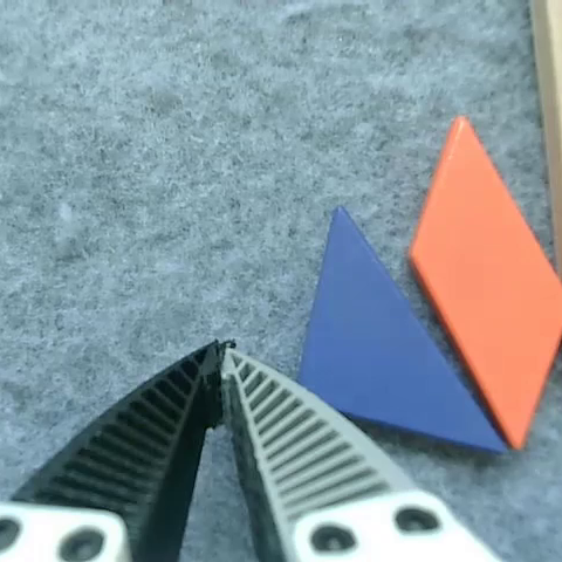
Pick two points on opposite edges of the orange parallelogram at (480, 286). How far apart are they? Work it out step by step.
True span ≈ 2.5 cm
Edges: (438, 310), (543, 253)
Span in the image = √((543 − 438)² + (310 − 253)²) = 119 px
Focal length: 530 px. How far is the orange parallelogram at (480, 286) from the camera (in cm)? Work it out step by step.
Distance from the camera = focal length × true span / span in the image = 530 × 2.5 / 119 = 11.1 cm
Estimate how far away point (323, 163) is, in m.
0.13
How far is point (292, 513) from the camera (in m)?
0.08
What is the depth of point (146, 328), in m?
0.14
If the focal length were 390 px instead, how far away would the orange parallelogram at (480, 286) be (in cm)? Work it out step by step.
Distance from the camera = focal length × true span / span in the image = 390 × 2.5 / 119 = 8.2 cm
